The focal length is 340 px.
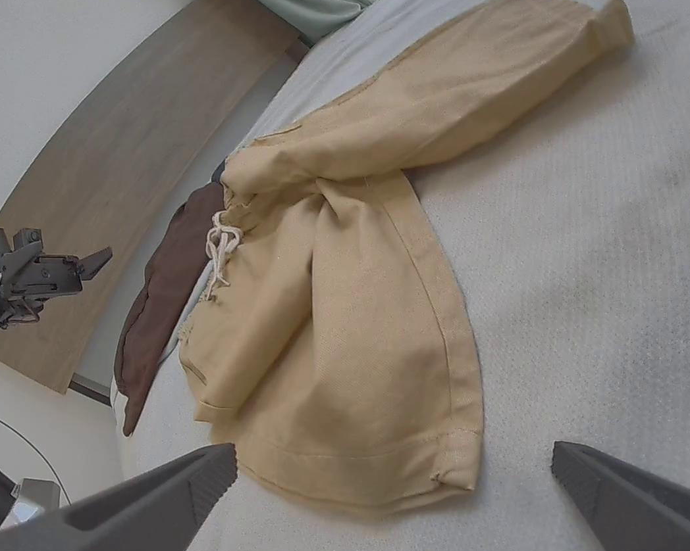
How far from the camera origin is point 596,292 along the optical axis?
93 mm

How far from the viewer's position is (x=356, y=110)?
0.336 metres

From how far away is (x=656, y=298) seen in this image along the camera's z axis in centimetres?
7.6

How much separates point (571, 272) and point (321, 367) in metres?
0.098

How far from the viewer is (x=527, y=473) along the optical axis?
0.083 metres

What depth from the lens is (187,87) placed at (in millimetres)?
1011

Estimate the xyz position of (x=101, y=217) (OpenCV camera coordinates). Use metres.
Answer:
(-0.687, -0.160, 0.856)

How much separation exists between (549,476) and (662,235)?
8.5cm

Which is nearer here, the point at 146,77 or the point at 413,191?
the point at 413,191

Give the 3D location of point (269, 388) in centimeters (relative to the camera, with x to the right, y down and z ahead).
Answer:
(-4.8, 7.0, 20.9)

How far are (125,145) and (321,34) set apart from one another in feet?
2.683

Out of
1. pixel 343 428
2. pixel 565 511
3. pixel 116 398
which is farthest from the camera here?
pixel 116 398

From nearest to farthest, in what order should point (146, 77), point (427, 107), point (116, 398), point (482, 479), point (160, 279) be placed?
point (482, 479), point (427, 107), point (160, 279), point (116, 398), point (146, 77)

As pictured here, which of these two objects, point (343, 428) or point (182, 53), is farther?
point (182, 53)

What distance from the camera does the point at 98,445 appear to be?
2.714 feet

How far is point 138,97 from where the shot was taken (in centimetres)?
92.3

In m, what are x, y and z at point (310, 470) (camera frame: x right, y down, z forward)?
(-0.017, 0.084, 0.136)

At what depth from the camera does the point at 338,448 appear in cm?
12.4

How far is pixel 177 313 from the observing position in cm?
47.0

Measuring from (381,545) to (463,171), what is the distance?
0.589 ft

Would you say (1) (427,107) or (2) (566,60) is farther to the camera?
(1) (427,107)

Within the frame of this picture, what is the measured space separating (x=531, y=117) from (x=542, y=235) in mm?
78

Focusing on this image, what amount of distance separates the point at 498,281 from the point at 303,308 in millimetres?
123
